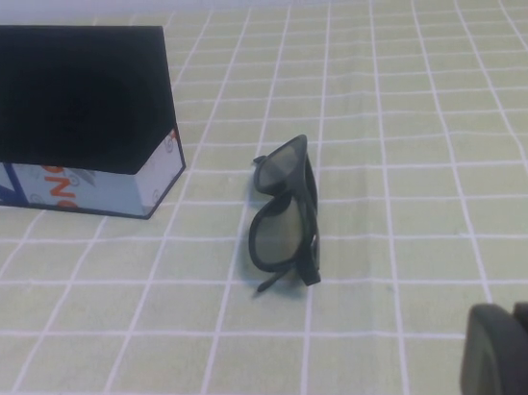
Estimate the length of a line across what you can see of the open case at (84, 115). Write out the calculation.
Real size ≈ 12.2 cm
Edges: (84, 27), (84, 211)
Size in pixels = 211 − 27 = 184 px
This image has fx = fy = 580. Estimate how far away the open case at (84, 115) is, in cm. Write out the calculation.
Depth = focal length × real size / size in pixels = 580 × 12.2 / 184 = 38.5 cm
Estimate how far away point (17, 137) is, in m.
0.414
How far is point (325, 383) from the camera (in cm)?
28.2
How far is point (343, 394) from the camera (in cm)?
27.7
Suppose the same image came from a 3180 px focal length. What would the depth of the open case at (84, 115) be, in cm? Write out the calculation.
Depth = focal length × real size / size in pixels = 3180 × 12.2 / 184 = 210.8 cm
